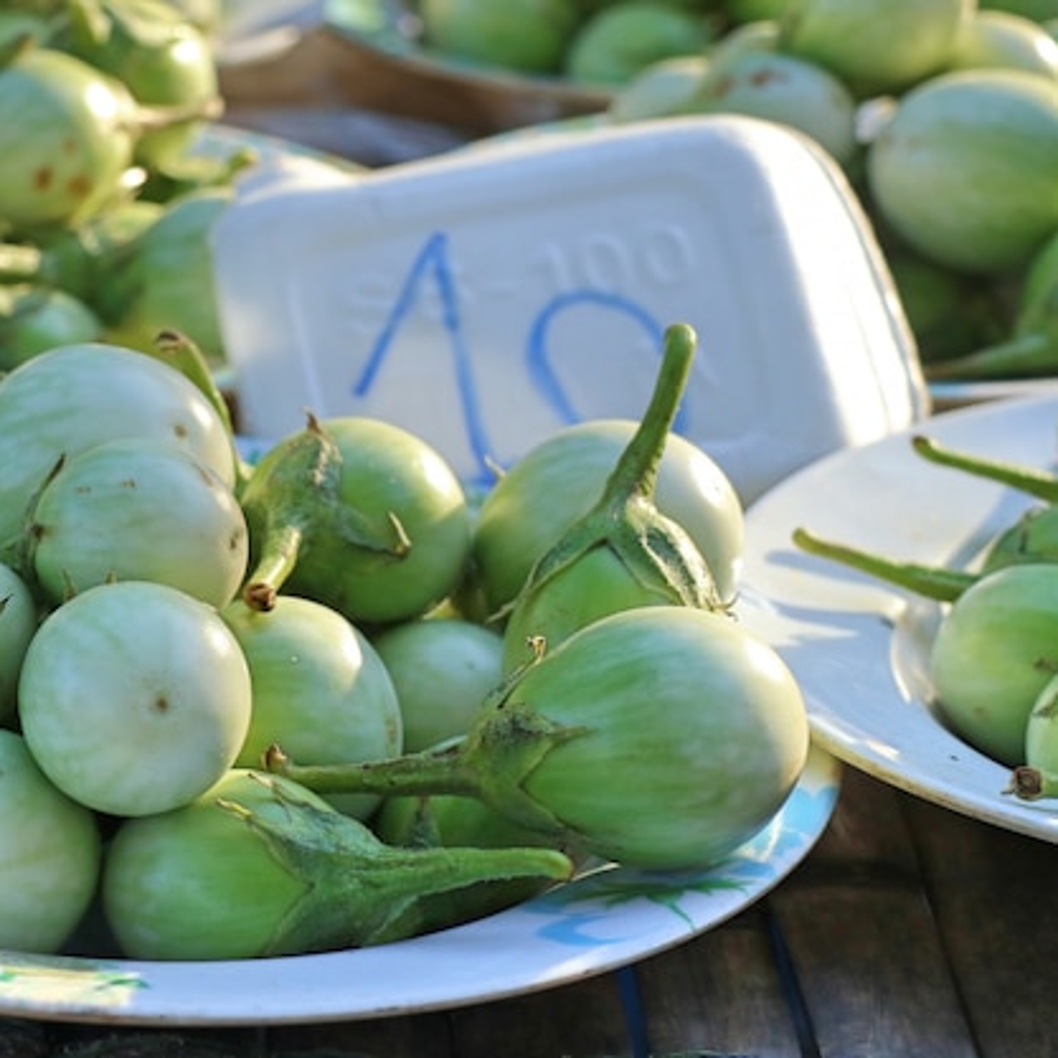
between the eggplant stem seen at (381,775) and the white plastic price tag seen at (574,295) which is further from camera
Answer:
The white plastic price tag.
What's the z-distance of the spot at (158,894) from the camera in cm?
Answer:
49.8 cm.
For this photo, is the spot at (724,678) or the spot at (59,87) closer to the camera?
Answer:
The spot at (724,678).
distance camera the spot at (648,183)
[cm]
Answer:
69.9 cm.
If I drew a straight line from the white plastic price tag seen at (574,295) to the eggplant stem seen at (381,775), how long would it be in cm?
Answer:
21.6 cm.
